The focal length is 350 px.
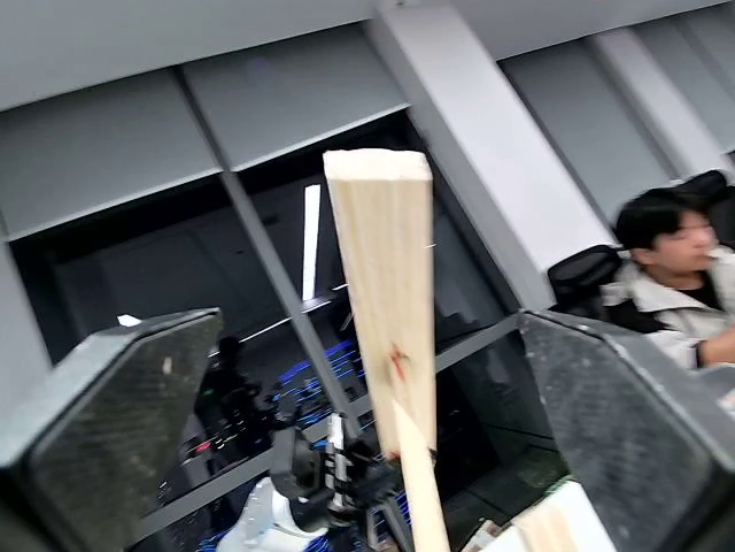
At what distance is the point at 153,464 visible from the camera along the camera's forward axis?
66 millimetres

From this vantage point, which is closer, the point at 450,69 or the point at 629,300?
the point at 629,300

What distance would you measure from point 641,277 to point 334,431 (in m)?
1.140

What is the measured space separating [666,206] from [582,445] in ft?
3.983

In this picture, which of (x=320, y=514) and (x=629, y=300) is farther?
(x=629, y=300)

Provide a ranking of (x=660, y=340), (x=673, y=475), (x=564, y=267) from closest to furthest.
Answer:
(x=673, y=475) → (x=660, y=340) → (x=564, y=267)

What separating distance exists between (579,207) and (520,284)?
481 millimetres

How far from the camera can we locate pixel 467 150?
5.874ft

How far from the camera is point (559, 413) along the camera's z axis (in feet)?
0.238

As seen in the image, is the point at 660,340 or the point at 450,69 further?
the point at 450,69

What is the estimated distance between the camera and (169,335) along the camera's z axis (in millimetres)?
70

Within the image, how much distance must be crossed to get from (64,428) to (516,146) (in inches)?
83.56

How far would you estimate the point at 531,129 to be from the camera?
1.872m

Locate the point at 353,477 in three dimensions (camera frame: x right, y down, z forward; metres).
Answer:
(-0.011, 0.141, 0.272)

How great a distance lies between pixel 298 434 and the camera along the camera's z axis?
267mm

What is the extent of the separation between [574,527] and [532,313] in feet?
2.262

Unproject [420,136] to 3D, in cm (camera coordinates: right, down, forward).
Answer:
(31.4, -93.9, 205.0)

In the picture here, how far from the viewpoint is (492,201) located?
1763 millimetres

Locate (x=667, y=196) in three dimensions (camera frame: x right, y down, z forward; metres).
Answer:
(0.840, -0.279, 0.970)

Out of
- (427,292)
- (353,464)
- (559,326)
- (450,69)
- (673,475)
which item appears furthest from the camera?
(450,69)

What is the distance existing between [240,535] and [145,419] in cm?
33.1

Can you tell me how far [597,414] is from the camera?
2.42 inches

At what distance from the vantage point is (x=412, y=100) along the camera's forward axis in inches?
78.07
